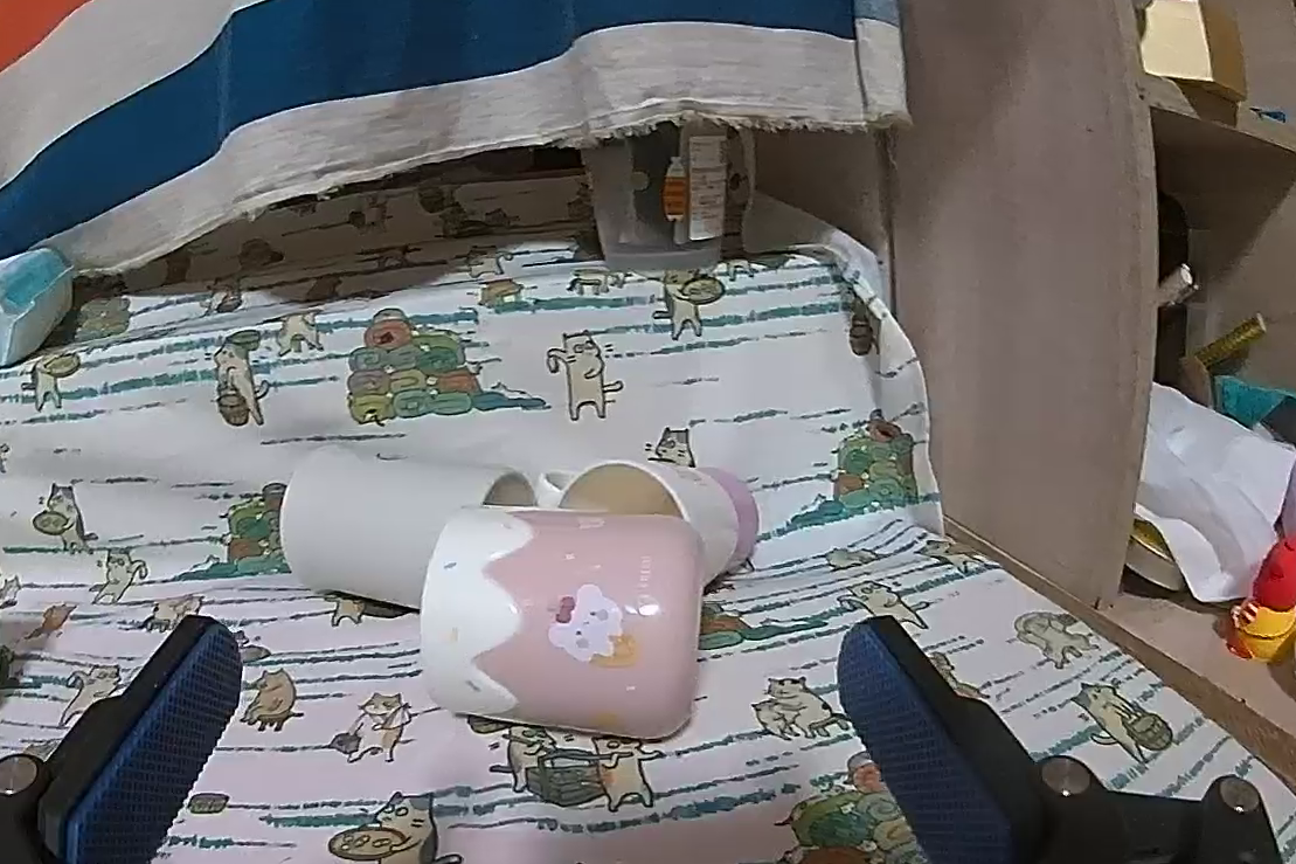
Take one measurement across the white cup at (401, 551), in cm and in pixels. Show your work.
True size ≈ 7.3 cm
Opposite edges: (395, 603), (413, 458)
Size in pixels = √((413 − 395)² + (603 − 458)²) = 146 px
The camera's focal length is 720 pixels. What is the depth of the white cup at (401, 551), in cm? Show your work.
Depth = focal length × true size ÷ size in pixels = 720 × 7.3 ÷ 146 = 36.0 cm
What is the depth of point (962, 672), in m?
0.254
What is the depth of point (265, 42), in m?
0.321
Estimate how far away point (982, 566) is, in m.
0.330
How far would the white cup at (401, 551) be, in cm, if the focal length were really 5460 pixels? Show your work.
Depth = focal length × true size ÷ size in pixels = 5460 × 7.3 ÷ 146 = 273.0 cm
